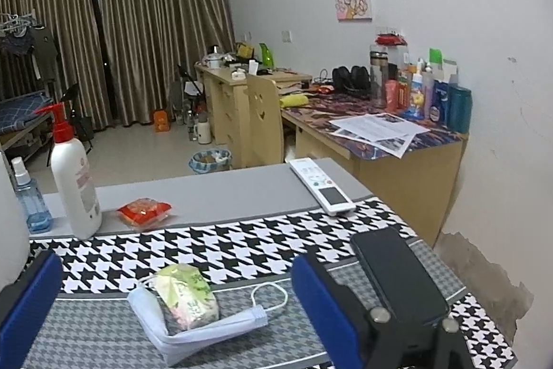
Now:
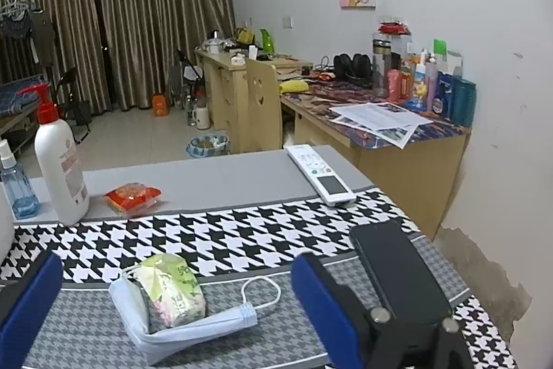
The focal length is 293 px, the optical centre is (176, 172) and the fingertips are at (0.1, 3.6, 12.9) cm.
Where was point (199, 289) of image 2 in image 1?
[212, 296]
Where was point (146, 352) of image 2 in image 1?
[166, 353]
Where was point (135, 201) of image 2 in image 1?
[147, 215]
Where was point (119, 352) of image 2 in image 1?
[139, 356]
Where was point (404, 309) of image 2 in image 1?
[402, 309]
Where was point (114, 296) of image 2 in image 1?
[133, 304]
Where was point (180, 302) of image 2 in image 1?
[196, 307]
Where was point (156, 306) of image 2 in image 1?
[172, 312]
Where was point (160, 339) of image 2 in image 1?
[180, 340]
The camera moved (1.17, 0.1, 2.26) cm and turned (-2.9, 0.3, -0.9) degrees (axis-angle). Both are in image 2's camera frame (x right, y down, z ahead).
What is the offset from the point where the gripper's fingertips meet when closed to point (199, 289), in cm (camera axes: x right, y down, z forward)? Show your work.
Match in image 1: (212, 296)
Lens distortion: too large to triangulate
Depth by eye ≈ 25.4 cm
Right of the camera ≈ 2.2 cm
Down from the camera ≈ 10.8 cm
From the fingertips = (right, down, depth) − fingertips = (2.2, 10.8, 25.4) − (0.1, 3.6, 12.9) = (2.1, 7.2, 12.5) cm
Between the fingers? no
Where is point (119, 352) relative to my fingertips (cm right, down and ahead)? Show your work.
Match in image 1: (139, 356)
Lens distortion: too large to triangulate
Depth by eye ≈ 21.5 cm
Right of the camera ≈ -4.9 cm
Down from the camera ≈ 15.6 cm
From the fingertips = (right, down, depth) − fingertips = (-4.9, 15.6, 21.5) − (0.1, 3.6, 12.9) = (-5.0, 12.0, 8.6) cm
Between the fingers? no
